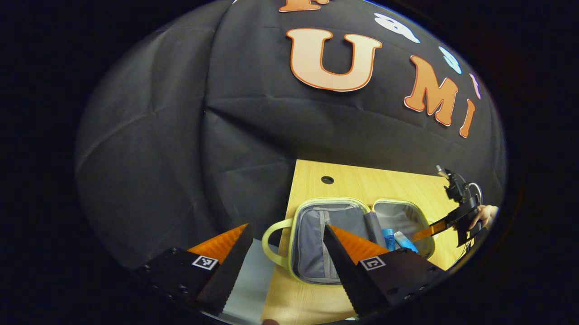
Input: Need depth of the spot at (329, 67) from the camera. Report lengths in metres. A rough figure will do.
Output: Close to 0.38 m.
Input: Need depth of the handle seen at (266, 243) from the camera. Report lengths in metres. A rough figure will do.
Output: Close to 0.30 m.
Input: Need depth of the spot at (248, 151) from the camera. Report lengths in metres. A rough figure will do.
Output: Close to 0.63 m.
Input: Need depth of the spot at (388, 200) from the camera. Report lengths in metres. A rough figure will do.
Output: Close to 0.40 m.
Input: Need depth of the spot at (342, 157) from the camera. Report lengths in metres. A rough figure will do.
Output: Close to 0.63 m.
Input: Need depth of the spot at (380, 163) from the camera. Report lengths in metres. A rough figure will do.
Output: Close to 0.61 m.
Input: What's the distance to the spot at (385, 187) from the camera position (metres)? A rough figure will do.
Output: It's about 0.57 m away.
